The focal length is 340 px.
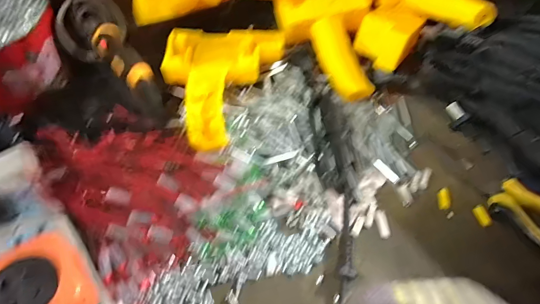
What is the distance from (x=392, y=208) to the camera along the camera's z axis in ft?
1.090

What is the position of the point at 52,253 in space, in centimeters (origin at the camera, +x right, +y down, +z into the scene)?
(-14.1, 6.6, 22.4)

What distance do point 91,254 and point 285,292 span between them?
157 mm

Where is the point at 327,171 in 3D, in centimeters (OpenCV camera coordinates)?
(5.6, 1.9, 33.8)

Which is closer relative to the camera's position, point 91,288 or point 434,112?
point 91,288

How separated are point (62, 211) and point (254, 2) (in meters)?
0.313

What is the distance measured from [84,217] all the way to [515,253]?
1.251 feet

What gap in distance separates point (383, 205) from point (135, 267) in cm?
22.7

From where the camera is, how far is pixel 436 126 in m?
0.384

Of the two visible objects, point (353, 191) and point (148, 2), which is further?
point (148, 2)

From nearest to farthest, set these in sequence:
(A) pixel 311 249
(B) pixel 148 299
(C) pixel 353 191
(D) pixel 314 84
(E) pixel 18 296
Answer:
(E) pixel 18 296
(B) pixel 148 299
(A) pixel 311 249
(C) pixel 353 191
(D) pixel 314 84

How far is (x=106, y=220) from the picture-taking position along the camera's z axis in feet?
0.917

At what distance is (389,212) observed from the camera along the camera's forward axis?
328mm

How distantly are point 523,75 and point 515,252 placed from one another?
0.560ft

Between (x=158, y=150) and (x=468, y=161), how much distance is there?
1.007 ft

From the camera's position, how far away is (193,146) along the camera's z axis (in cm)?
31.3

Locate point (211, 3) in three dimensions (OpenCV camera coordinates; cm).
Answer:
(-7.4, -18.7, 43.3)

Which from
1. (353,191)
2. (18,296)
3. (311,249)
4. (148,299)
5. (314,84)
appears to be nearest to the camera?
(18,296)

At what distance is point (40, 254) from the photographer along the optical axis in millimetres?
223

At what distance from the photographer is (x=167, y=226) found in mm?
280

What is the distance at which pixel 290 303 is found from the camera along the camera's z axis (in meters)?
0.279

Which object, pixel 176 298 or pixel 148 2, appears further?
pixel 148 2

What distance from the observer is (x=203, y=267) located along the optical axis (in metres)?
0.290
